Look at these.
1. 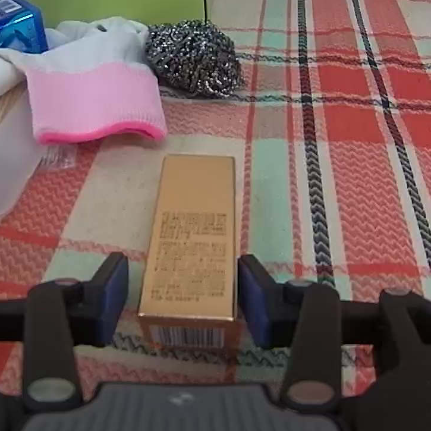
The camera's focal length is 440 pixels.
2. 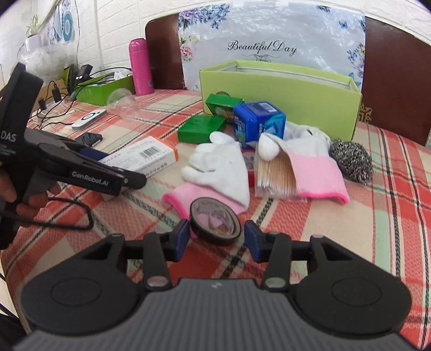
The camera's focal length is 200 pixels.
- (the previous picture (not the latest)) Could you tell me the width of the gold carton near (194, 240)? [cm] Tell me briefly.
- Best guess: 2.7 centimetres.
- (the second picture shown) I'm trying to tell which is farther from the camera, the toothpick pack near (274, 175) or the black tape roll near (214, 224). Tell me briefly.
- Looks like the toothpick pack.
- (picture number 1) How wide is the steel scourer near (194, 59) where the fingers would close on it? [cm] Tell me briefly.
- It's about 5.6 centimetres across.
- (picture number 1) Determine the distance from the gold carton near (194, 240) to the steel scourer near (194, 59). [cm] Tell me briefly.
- Roughly 14.3 centimetres.
